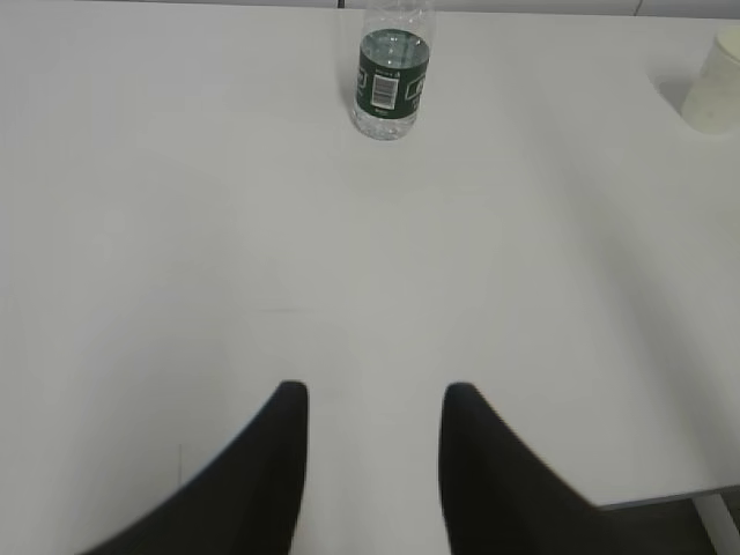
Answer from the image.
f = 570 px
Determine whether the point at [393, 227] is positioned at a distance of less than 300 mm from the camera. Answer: No
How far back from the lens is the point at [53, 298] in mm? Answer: 413 mm
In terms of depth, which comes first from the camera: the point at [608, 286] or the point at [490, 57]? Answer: The point at [608, 286]
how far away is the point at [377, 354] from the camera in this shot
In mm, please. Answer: 403 mm
